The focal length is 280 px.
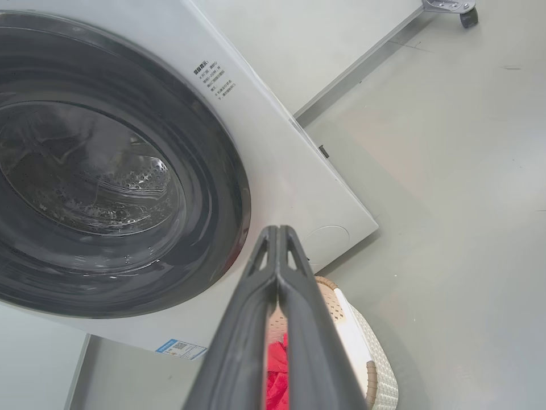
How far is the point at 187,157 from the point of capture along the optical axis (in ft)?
1.350

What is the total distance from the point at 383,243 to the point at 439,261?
0.409 feet

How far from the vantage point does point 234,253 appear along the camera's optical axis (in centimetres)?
50.1

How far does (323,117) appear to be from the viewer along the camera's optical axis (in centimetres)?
111.1

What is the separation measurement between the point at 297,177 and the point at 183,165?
18.0 cm

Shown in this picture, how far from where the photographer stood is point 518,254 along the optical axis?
0.406 metres

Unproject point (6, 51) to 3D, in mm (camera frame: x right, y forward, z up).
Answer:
(-281, 310, 162)

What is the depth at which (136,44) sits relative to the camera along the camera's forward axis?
1.123ft

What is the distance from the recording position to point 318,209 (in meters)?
0.524

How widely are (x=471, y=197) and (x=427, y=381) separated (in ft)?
1.123

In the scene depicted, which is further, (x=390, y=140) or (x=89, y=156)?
(x=390, y=140)

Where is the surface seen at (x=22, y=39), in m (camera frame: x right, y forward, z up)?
(-0.260, 0.306, 0.172)

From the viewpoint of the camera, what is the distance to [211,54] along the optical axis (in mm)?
364

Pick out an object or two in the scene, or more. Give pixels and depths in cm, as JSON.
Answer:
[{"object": "basket", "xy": [380, 381], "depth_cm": 33.7}]

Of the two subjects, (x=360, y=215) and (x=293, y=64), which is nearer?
(x=360, y=215)

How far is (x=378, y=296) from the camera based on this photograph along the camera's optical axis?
1.730 feet

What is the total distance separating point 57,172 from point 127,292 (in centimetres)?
23.4
